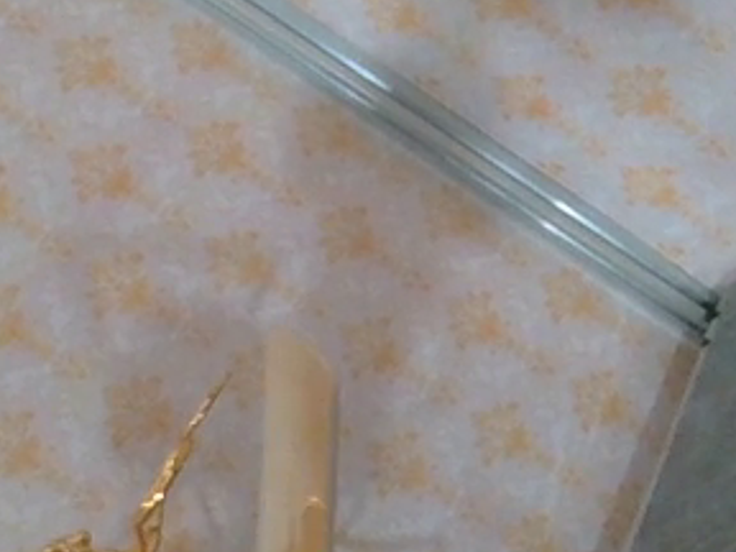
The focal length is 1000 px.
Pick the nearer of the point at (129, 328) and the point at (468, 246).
The point at (129, 328) is closest.
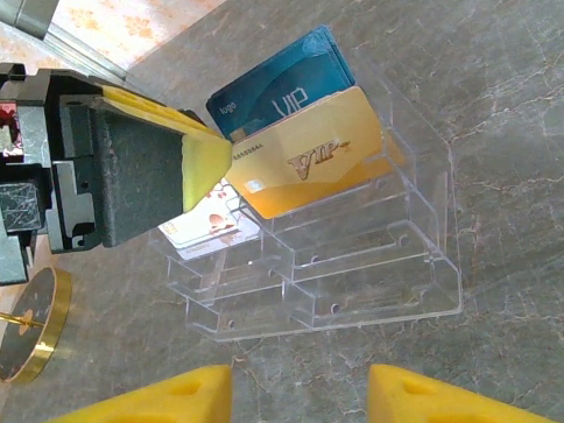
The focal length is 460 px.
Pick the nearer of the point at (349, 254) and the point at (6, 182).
The point at (6, 182) is closest.
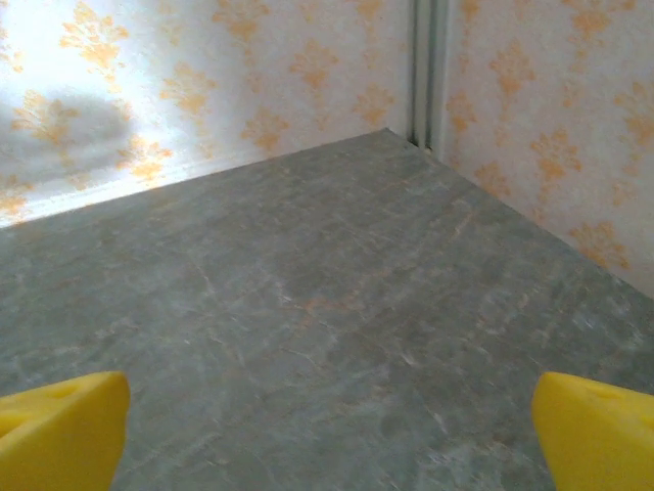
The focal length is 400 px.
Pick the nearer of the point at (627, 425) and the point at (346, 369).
The point at (627, 425) is closest.
